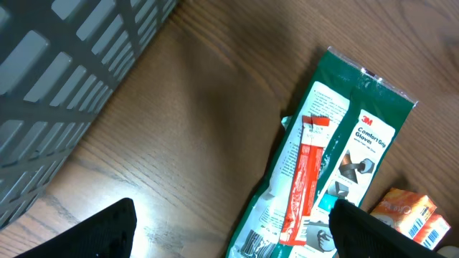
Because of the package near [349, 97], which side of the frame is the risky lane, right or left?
Right
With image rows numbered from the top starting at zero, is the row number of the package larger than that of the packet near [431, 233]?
No
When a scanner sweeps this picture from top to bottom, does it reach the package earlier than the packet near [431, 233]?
Yes
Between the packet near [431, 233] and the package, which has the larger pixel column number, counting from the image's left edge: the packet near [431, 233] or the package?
The packet
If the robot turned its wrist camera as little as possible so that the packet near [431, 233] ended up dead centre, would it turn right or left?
Right
